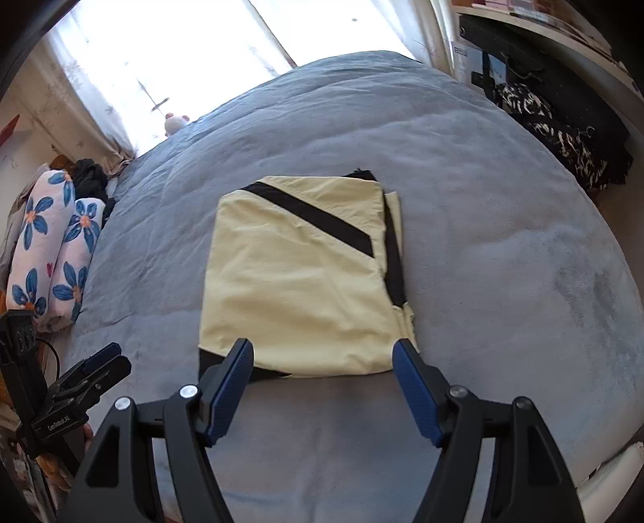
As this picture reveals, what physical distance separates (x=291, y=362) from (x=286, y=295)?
80 mm

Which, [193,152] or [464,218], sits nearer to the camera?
[464,218]

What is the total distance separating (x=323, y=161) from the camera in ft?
1.44

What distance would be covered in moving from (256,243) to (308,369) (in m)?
0.18

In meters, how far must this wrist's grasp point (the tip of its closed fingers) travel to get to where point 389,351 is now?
0.14

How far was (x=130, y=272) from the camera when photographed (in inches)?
20.44

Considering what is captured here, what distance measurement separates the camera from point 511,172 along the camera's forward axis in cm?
29.6

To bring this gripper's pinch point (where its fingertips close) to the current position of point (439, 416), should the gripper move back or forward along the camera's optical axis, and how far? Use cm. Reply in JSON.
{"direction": "back", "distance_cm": 6.2}

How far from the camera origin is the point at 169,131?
100.4 cm

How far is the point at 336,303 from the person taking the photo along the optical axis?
28.5cm

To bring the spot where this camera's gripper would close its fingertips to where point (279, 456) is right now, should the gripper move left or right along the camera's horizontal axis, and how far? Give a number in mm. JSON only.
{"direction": "left", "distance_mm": 50}

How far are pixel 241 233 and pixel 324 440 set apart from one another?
0.29 m

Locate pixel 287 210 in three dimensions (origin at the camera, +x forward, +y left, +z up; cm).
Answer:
(34.1, 5.0, 9.4)

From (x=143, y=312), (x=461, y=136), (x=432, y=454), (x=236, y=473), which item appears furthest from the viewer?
(x=143, y=312)

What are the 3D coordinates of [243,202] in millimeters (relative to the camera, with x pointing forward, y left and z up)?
(366, 126, 118)

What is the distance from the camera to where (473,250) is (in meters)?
0.27

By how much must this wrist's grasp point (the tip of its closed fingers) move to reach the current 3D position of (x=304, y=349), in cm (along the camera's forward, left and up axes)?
(14.1, 2.1, -4.6)

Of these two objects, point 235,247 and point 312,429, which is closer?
point 312,429

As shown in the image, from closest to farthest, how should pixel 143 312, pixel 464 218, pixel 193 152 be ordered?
pixel 464 218, pixel 143 312, pixel 193 152

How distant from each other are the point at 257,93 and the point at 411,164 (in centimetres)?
81.9

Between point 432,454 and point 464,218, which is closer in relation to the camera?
point 432,454

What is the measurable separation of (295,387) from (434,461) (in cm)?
17.9

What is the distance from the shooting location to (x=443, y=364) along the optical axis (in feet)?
0.74

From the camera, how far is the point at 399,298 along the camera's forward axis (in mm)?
264

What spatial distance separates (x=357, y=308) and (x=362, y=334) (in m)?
0.03

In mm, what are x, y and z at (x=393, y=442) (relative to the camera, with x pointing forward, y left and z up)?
(203, -73, -171)

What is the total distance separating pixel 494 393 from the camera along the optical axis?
0.612 feet
